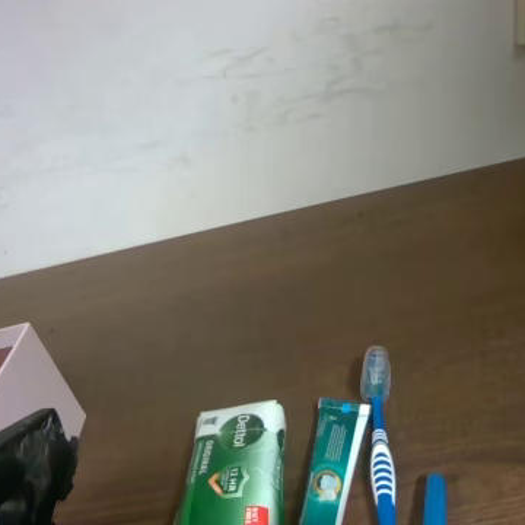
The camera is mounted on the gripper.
How far ahead of your fingertips is the green Dettol pack near (232, 496), counting only the way the gripper faces? -> That'd be 98 mm.
What's the distance from my viewpoint to the green toothpaste tube near (340, 425)? -> Somewhere near 291 mm.
How far laterally do the gripper fingers have to travel to be aligned with the green Dettol pack near (232, 496)? -> About 31 mm left, I think.
from the fingertips, is the toothbrush near (375, 376) under 400 mm away
Reply YES or NO. -> YES
Where does the green toothpaste tube near (340, 425) sit laterally compared with the fingertips? -> Roughly 29 mm right.
